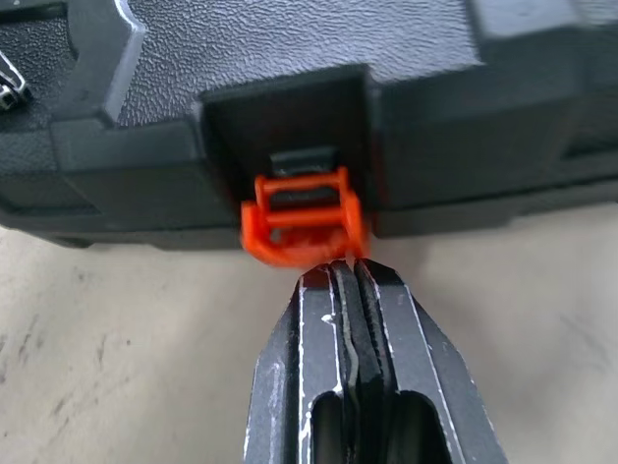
Along the optical axis, what's the offset from the point at x=380, y=55 to the point at x=543, y=222? Answer: roughly 3.8 cm
The orange latch @ x=300, y=217 — depth? Answer: roughly 8.6 cm
Looking at this photo, what's the depth of the point at x=166, y=224? Answer: roughly 10.5 cm
Not the pixel distance, the real one: how far is the orange latch @ x=300, y=217 from the point at x=166, y=224? Answer: roughly 4.1 cm
Measure the straight-line distance from the point at x=403, y=314 to the point at x=378, y=296. Answer: roughly 0.6 cm
Not the pixel distance, the real one: how far is the point at x=570, y=256 from the point at x=543, y=222? Answer: roughly 1.1 cm
How far away does the point at x=110, y=168 sit from the point where this was shot? Answer: roughly 8.1 cm
Quick check: how far is the point at x=110, y=168 from the point at x=380, y=55? Answer: roughly 5.9 cm
